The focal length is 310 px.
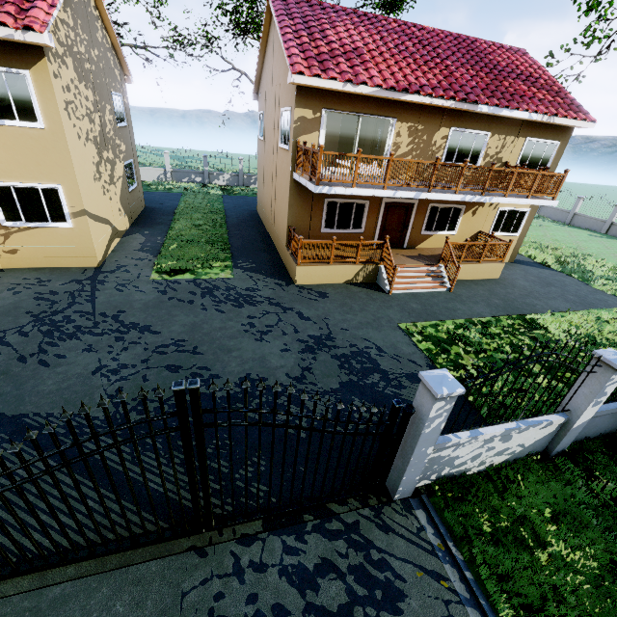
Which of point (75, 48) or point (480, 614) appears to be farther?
point (75, 48)

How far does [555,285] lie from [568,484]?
12.3 meters

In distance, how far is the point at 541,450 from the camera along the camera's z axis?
607 cm

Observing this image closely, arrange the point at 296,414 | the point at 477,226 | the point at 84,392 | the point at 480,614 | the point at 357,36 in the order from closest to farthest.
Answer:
the point at 296,414
the point at 480,614
the point at 84,392
the point at 357,36
the point at 477,226

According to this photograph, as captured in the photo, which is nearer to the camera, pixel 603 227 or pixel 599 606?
pixel 599 606

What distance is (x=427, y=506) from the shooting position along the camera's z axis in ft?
16.7

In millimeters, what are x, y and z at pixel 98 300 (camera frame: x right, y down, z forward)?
(-6569, -257, 9664)

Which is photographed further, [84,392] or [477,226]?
[477,226]

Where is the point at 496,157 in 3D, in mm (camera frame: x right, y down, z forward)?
(8386, -6713, 13727)

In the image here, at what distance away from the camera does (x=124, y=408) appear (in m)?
3.05

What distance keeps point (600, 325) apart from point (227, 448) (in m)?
13.9

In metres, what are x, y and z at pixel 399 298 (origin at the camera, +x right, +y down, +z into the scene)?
(3.50, -0.39, 11.86)

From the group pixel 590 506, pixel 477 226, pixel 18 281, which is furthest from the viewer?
pixel 477 226

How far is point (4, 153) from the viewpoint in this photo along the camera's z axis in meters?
9.38

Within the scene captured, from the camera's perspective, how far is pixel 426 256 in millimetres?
13984

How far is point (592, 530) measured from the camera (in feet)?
16.6

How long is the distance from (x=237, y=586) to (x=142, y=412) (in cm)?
363

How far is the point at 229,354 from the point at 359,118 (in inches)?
387

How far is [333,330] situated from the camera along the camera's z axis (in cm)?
949

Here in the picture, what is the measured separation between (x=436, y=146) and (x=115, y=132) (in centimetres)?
1453

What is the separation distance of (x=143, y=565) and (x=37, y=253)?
11.4 meters

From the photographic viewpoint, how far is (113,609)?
3.70 metres

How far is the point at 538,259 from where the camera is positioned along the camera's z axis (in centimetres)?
1753
